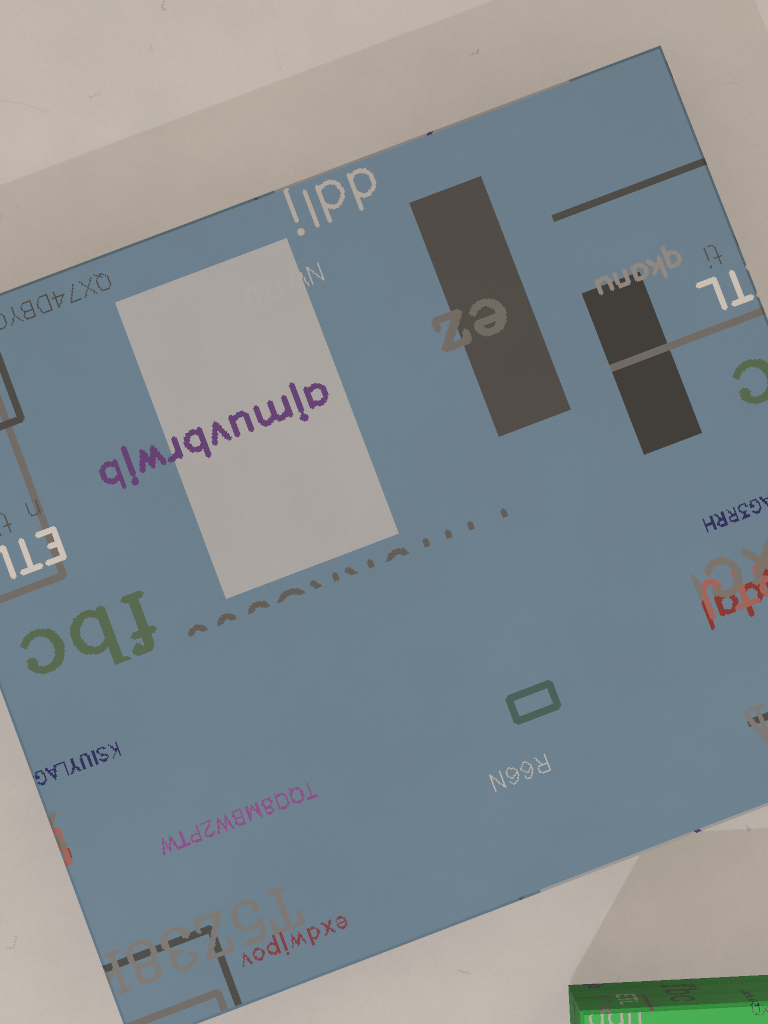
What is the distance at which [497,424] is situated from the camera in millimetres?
406

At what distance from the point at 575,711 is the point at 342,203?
128mm

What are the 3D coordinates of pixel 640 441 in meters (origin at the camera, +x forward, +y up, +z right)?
(0.406, 0.016, 0.059)

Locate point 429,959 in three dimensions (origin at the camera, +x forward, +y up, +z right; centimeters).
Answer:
(42.6, -10.7, 1.1)

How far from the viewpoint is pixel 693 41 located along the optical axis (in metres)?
0.435

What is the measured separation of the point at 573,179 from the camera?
40.8 cm

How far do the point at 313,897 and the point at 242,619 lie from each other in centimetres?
6.5

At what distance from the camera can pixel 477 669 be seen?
40.3 cm

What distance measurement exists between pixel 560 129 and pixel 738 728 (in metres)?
0.143

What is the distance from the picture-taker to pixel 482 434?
0.406 m

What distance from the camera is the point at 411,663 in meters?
0.403

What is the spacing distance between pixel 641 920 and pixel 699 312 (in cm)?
14.5

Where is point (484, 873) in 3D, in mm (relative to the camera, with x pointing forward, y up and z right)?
(401, -82, 23)

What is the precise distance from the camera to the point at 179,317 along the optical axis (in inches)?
16.03

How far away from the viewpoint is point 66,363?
0.407m

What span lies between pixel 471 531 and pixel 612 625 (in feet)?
0.126

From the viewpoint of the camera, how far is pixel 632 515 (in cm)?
40.5

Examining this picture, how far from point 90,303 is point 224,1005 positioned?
16.2cm
